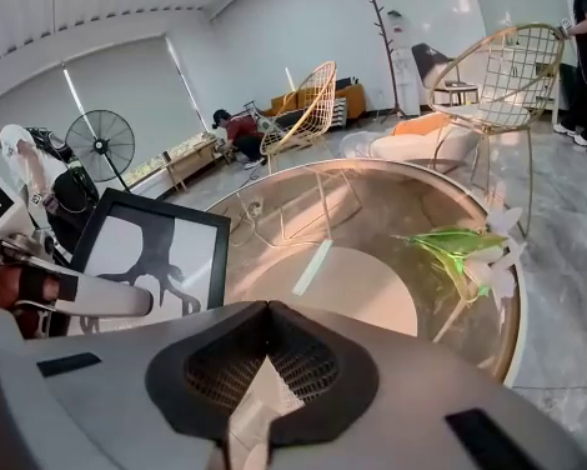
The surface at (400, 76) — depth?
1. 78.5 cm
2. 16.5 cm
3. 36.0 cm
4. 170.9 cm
4. 170.9 cm
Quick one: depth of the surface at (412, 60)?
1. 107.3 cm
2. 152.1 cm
2. 152.1 cm
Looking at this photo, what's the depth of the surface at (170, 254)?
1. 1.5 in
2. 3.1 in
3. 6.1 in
3. 6.1 in
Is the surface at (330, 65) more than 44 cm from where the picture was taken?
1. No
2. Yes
2. Yes
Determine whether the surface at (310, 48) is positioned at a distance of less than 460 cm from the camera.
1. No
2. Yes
2. Yes
